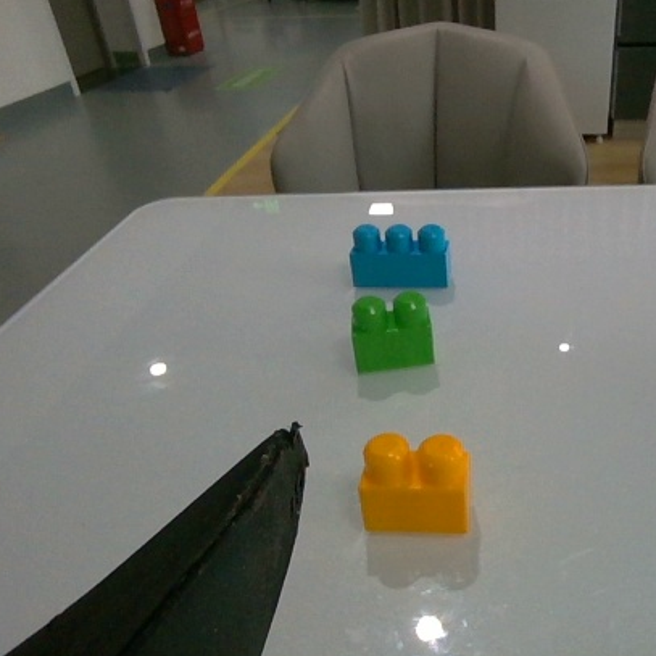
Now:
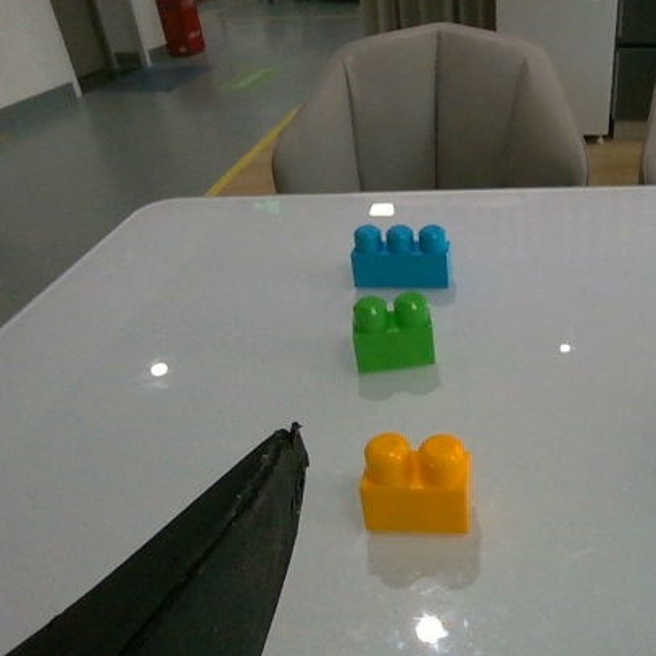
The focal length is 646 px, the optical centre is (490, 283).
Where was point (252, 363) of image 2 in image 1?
[251, 363]
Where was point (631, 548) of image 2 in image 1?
[631, 548]
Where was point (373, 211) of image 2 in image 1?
[372, 211]
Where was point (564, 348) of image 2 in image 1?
[564, 348]
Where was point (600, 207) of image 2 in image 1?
[599, 206]
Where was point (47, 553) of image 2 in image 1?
[45, 554]
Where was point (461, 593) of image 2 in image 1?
[461, 594]
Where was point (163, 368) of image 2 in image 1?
[162, 368]
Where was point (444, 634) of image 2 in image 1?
[443, 634]
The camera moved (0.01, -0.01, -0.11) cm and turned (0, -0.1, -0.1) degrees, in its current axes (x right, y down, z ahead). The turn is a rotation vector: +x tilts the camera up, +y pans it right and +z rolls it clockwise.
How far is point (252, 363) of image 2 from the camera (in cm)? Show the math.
Match in image 1: (251, 363)
Lens distortion: small
With the camera's turn undone = (251, 363) rotated by (0, 0.1, 0.1) degrees = (252, 363)
Shift in x = 252 - 252 = 0 px, too small to triangulate
Depth: about 55.0 cm
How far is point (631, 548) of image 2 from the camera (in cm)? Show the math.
Match in image 1: (631, 548)
Lens distortion: small
With the camera's turn undone = (631, 548) rotated by (0, 0.1, 0.1) degrees = (632, 548)
Shift in x = 632 - 631 = 1 px, too small to triangulate
Depth: about 37.8 cm
